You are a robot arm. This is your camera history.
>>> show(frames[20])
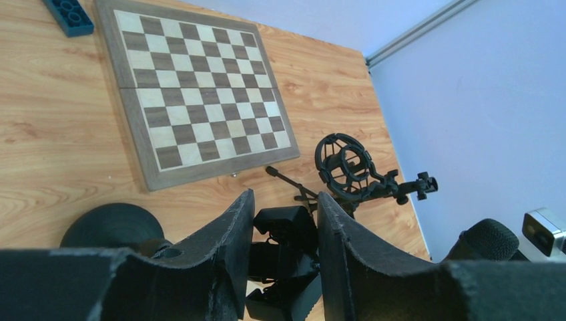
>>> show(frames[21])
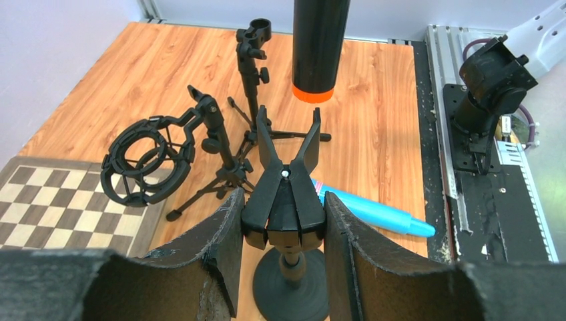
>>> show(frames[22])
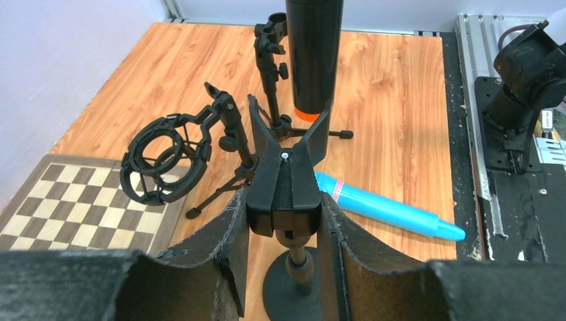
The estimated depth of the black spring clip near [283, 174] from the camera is 0.14 m.
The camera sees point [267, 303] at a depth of 0.06 m.
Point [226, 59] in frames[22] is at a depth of 0.64 m.
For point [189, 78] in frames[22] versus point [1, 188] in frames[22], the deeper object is point [189, 78] in frames[22].
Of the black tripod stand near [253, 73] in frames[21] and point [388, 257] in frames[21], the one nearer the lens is point [388, 257] in frames[21].
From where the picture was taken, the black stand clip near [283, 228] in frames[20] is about 0.14 m away.
